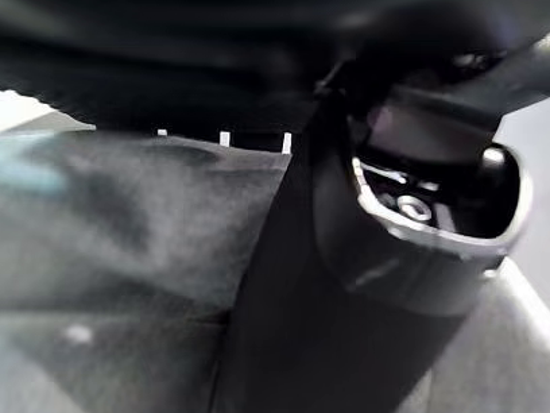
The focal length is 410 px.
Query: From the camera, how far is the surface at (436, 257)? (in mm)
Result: Around 64 mm
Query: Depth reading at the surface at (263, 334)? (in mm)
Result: Around 81 mm
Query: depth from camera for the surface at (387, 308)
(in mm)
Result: Around 71 mm
